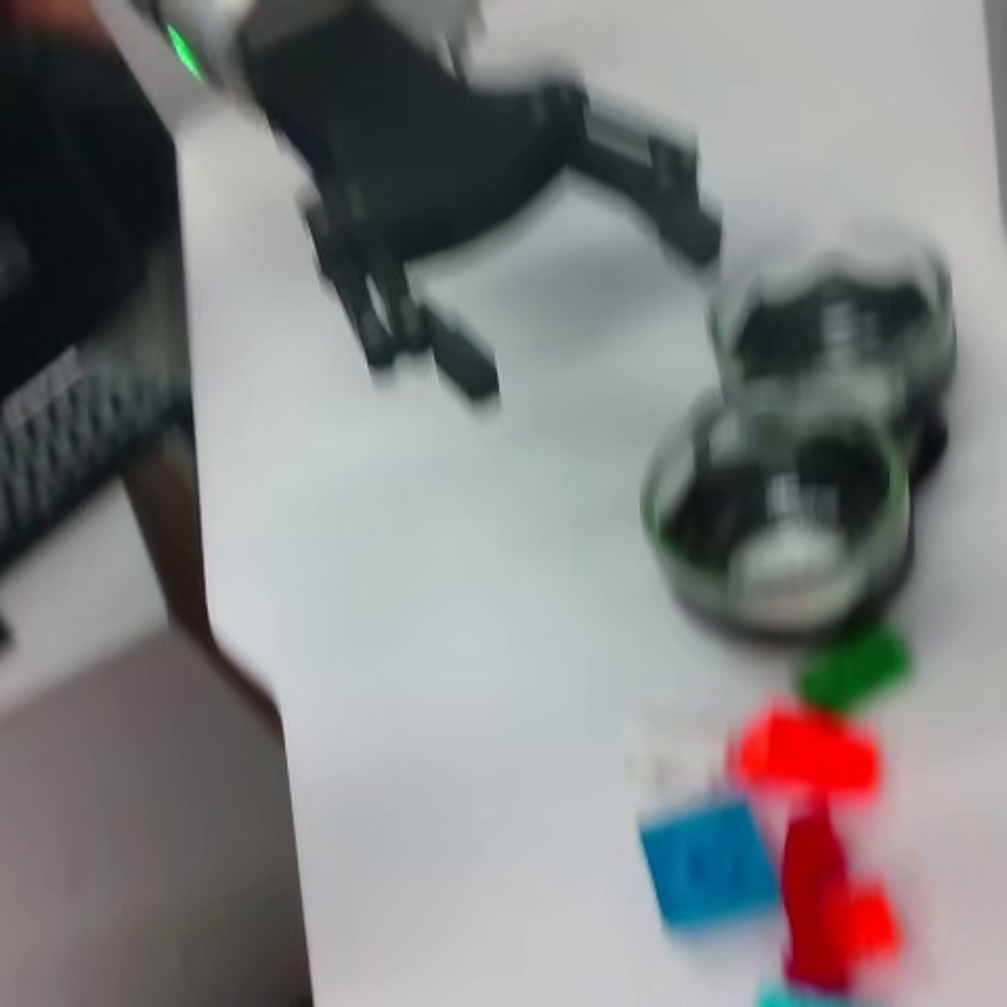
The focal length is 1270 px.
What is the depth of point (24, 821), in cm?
82.6
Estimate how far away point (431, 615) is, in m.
0.435
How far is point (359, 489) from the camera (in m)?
0.487
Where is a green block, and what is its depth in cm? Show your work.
Position in the image: (871, 661)
Edges: (801, 700), (904, 648)
Span in the image = √((904 - 801)² + (700 - 648)²) = 115 px
Physical span ≈ 3.2 cm
Depth = focal length · physical span / span in the image = 1270 · 3.2 / 115 = 35.3 cm
